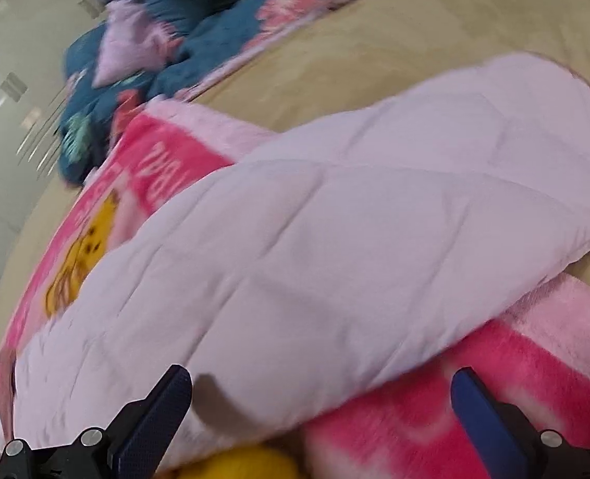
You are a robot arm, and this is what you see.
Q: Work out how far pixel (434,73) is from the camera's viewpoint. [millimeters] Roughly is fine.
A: About 224 mm
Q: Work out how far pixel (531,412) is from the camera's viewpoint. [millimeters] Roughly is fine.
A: About 75 mm
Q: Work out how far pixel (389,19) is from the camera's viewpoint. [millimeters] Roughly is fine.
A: About 333 mm
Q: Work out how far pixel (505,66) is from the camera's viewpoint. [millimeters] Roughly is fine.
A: About 160 mm
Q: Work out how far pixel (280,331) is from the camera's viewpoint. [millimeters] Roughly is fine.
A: About 112 mm
